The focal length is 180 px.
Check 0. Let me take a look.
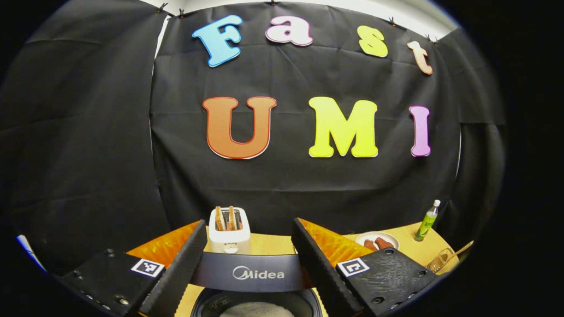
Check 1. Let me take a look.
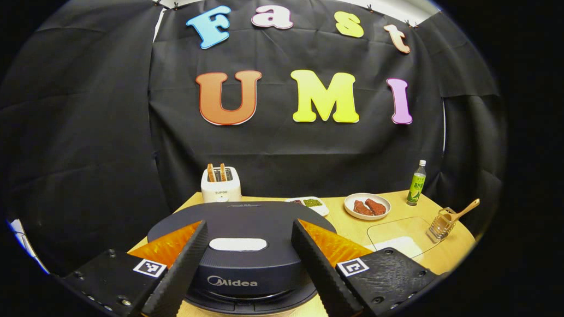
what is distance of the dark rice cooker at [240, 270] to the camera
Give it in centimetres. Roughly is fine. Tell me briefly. Approximately 10cm.
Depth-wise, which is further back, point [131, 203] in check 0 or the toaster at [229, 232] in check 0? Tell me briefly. Point [131, 203] in check 0, I'd say.
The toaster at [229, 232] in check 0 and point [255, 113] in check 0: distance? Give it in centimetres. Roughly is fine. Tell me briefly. About 54cm, straight-line.
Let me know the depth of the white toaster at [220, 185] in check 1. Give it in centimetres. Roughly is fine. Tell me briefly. Roughly 49cm from the viewpoint.
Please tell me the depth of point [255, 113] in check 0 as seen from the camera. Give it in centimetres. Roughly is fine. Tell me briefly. Depth: 71cm.
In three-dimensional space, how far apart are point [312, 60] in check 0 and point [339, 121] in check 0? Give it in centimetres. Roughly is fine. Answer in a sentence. The distance is about 35cm.
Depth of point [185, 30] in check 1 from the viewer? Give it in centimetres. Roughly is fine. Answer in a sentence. It's roughly 60cm from the lens.
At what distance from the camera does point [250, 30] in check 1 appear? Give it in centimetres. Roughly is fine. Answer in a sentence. That's 67cm.
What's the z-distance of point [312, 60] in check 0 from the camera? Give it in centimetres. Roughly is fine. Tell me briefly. 68cm from the camera.
